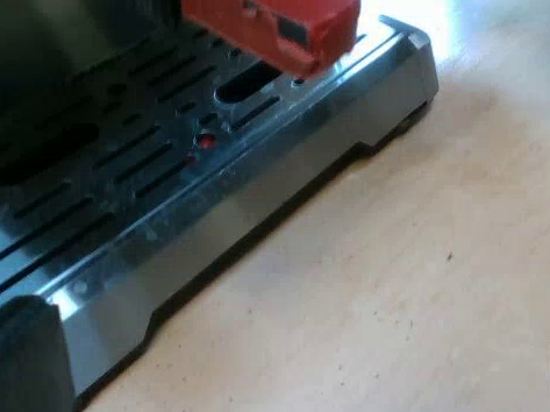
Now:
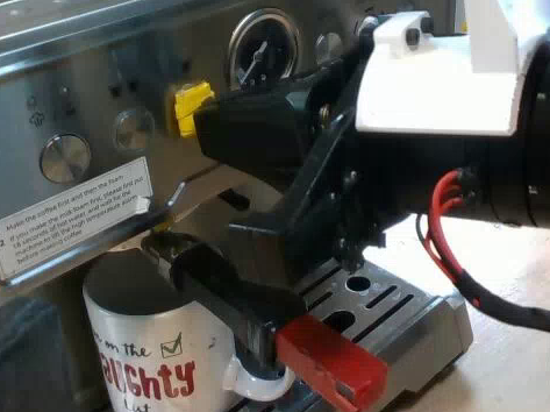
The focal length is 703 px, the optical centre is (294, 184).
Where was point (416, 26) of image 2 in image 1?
out of view
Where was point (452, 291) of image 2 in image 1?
[417, 27]
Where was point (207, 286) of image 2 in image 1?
out of view
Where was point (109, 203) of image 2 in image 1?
out of view
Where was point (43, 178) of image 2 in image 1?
out of view
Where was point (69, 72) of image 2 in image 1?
out of view
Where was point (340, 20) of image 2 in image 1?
out of view
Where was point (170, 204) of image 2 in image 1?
out of view
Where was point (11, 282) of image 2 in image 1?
out of view
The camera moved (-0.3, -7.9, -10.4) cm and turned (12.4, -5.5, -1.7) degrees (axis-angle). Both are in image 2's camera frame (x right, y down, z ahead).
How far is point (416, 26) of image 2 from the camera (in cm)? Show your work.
Same point in image 1: out of view, so can't triangulate
Depth by eye: about 23.4 cm
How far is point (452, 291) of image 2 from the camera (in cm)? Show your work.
Same point in image 1: (417, 27)
Lens distortion: small
Corrected for the turn = (417, 27) rotated by (-12.4, 5.5, 1.7) degrees = (487, 185)
Parallax in y = 185 - 291 = -106 px
Pixels from centre = 185 - 184 = 1 px
Depth = (focal length * move down - pixels from centre * move ahead) / parallax = (703 * (-7.9) - 1 * (-10.4)) / (-106) = (-5553.7 - (-10.4)) / (-106) = -5543.3 / (-106) = 52.3 cm
